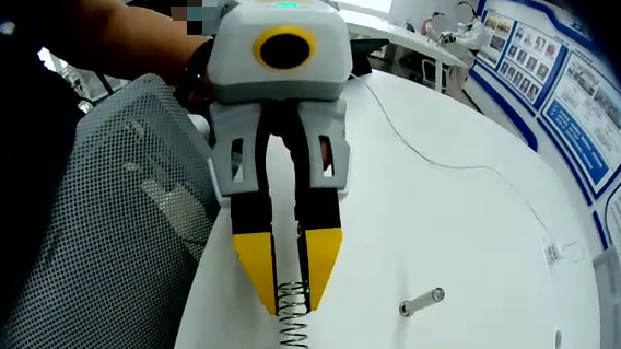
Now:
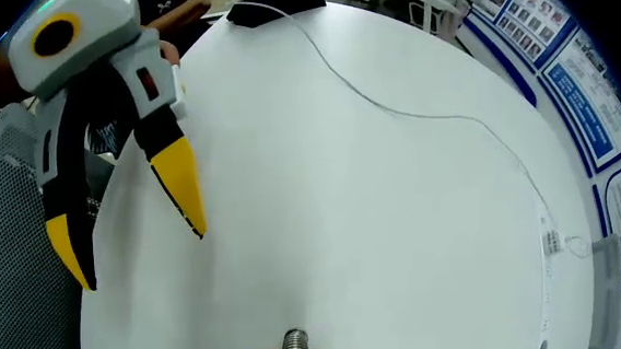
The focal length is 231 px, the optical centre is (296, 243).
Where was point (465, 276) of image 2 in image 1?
[494, 271]
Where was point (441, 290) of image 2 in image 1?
[481, 278]
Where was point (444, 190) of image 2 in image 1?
[474, 217]
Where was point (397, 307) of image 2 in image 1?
[458, 287]
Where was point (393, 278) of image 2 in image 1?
[453, 268]
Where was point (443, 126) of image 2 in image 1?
[468, 174]
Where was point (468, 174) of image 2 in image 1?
[487, 207]
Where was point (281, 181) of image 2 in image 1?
[382, 204]
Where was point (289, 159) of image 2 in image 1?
[384, 191]
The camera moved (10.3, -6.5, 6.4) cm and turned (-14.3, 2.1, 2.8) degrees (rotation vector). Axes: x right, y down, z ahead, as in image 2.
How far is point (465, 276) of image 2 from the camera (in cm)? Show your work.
In image 1: (494, 271)
Lens distortion: too large to triangulate
Depth ≈ 17.6 cm
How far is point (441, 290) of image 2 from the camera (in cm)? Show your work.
In image 1: (481, 278)
Lens distortion: too large to triangulate
Depth ≈ 17.1 cm
